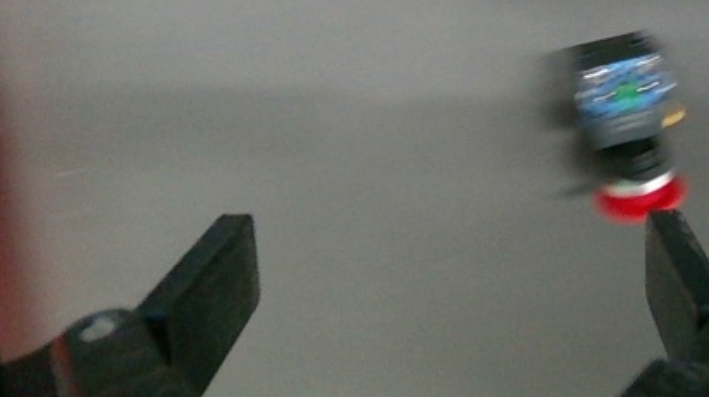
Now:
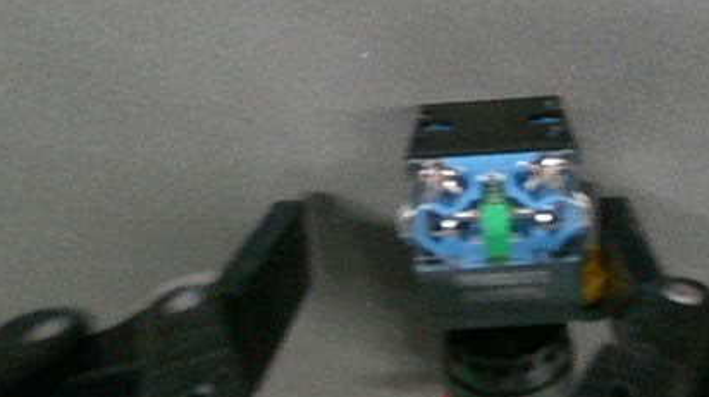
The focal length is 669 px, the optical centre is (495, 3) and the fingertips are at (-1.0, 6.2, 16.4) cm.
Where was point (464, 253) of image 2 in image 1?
[609, 110]
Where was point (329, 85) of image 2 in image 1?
[521, 44]
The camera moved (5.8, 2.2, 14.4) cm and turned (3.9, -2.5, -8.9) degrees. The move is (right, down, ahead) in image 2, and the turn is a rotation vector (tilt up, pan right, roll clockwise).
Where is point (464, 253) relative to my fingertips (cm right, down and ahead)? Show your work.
Same point in image 1: (609, 110)
Lens distortion: small
With the camera's turn undone = (609, 110) rotated by (-3.9, 2.5, 8.9) degrees = (619, 177)
Shift in x = 619 - 464 = 155 px
Pixels from centre = 619 - 495 = 124 px
Depth = (focal length * move right - pixels from centre * move ahead) / shift = (669 * 5.8 - 124 * 14.4) / 155 = (3880.2 - 1785.6) / 155 = 2094.6 / 155 = 13.5 cm
Right of the camera = (x - centre x) * depth / focal length = (464 - 495) * 13.5 / 669 = -0.6 cm
Down from the camera = (y - centre y) * depth / focal length = (253 - 3) * 13.5 / 669 = 5.0 cm
Offset = (right, down, depth) - fingertips = (-0.6, 5.0, 13.5) - (-1.0, 6.2, 16.4) = (0.4, -1.2, -2.9) cm
Between the fingers? maybe
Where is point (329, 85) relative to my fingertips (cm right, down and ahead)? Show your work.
Same point in image 1: (521, 44)
Lens distortion: small
With the camera's turn undone = (521, 44) rotated by (-3.9, 2.5, 8.9) degrees = (540, 96)
Shift in x = 540 - 329 = 211 px
Pixels from centre = 540 - 495 = 45 px
Depth = (focal length * move right - pixels from centre * move ahead) / shift = (669 * 5.8 - 45 * 14.4) / 211 = (3880.2 - 648) / 211 = 3232.2 / 211 = 15.3 cm
Right of the camera = (x - centre x) * depth / focal length = (329 - 495) * 15.3 / 669 = -3.8 cm
Down from the camera = (y - centre y) * depth / focal length = (85 - 3) * 15.3 / 669 = 1.9 cm
Offset = (right, down, depth) - fingertips = (-3.8, 1.9, 15.3) - (-1.0, 6.2, 16.4) = (-2.8, -4.3, -1.1) cm
Between the fingers? no
